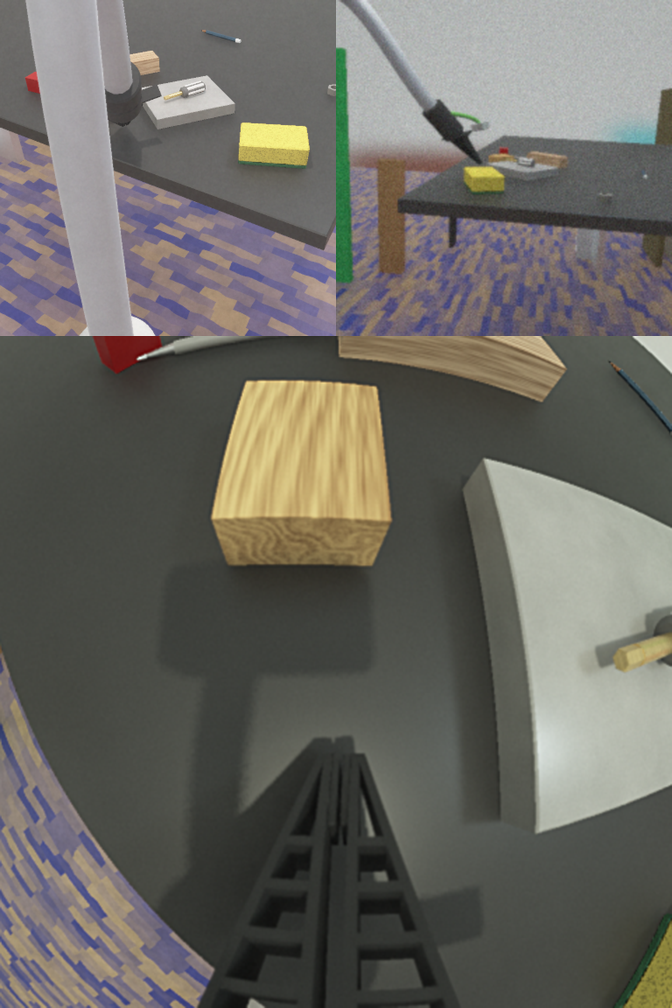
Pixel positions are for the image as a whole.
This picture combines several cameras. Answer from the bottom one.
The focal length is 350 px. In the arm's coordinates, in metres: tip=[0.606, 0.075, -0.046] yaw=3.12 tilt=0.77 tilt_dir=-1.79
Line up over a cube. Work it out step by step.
Cube: at (128, 357)
Spot straight below the gripper: (338, 762)
Gap right in the picture ~ -0.135 m
Gap up in the picture ~ 0.216 m
Picture right, in the arm's axes = (cos(yaw), sin(yaw)) = (cos(3.12), sin(3.12)) = (-1.000, 0.022)
Picture up, in the arm's axes = (-sin(yaw), cos(yaw)) = (-0.022, -1.000)
Move = gap right * picture right + gap up * picture up = -0.135 * (-1.000, 0.022) + 0.216 * (-0.022, -1.000) = (0.130, -0.219) m
New position = tip + move = (0.606, 0.075) + (0.130, -0.219) = (0.736, -0.144) m
Length of the move = sqrt(0.130**2 + (-0.219)**2) = 0.255 m
Lined up already (within 0.02 m)? 0.255 >= 0.02, so no
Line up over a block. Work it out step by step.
Block: at (304, 476)
Spot straight below the gripper: (338, 762)
Gap right in the picture ~ -0.014 m
Gap up in the picture ~ 0.082 m
Picture right, in the arm's axes = (cos(yaw), sin(yaw)) = (cos(3.12), sin(3.12)) = (-1.000, 0.022)
Picture up, in the arm's axes = (-sin(yaw), cos(yaw)) = (-0.022, -1.000)
Move = gap right * picture right + gap up * picture up = -0.014 * (-1.000, 0.022) + 0.082 * (-0.022, -1.000) = (0.012, -0.082) m
New position = tip + move = (0.606, 0.075) + (0.012, -0.082) = (0.618, -0.007) m
Length of the move = sqrt(0.012**2 + (-0.082)**2) = 0.083 m
Lined up already (within 0.02 m)? 0.083 >= 0.02, so no
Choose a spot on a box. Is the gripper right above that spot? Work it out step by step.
Box: at (563, 642)
Spot straight below the gripper: (338, 762)
Gap right in the picture ~ 0.072 m
Gap up in the picture ~ 0.036 m
Picture right, in the arm's axes = (cos(yaw), sin(yaw)) = (cos(3.12), sin(3.12)) = (-1.000, 0.022)
Picture up, in the arm's axes = (-sin(yaw), cos(yaw)) = (-0.022, -1.000)
Move = gap right * picture right + gap up * picture up = 0.072 * (-1.000, 0.022) + 0.036 * (-0.022, -1.000) = (-0.073, -0.034) m
New position = tip + move = (0.606, 0.075) + (-0.073, -0.034) = (0.533, 0.041) m
Length of the move = sqrt((-0.073)**2 + (-0.034)**2) = 0.081 m
Lined up (within 0.02 m)? 0.081 >= 0.02, so no
